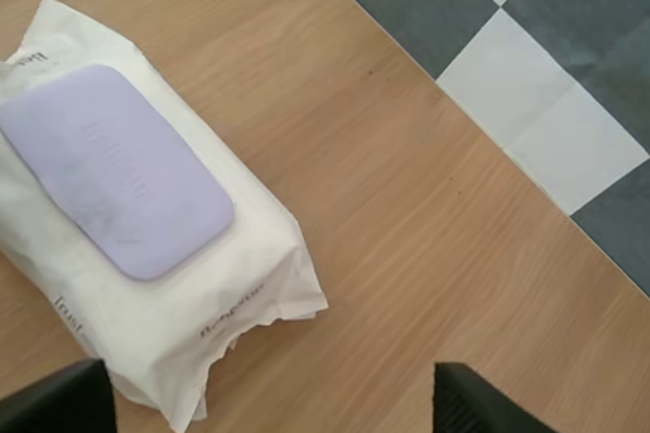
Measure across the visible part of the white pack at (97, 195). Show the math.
True size: about 11.6 cm
Edge pixels: (17, 266), (192, 113)
Size in the image = sqrt((192 - 17)^2 + (266 - 113)^2) = 232 px
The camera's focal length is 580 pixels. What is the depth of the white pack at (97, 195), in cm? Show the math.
Depth = focal length * true size / size in the image = 580 * 11.6 / 232 = 29.0 cm
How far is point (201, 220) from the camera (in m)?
0.28
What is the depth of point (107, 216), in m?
0.27
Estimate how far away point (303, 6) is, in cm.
46.0
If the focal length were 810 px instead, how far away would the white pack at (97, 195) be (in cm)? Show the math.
Depth = focal length * true size / size in the image = 810 * 11.6 / 232 = 40.5 cm
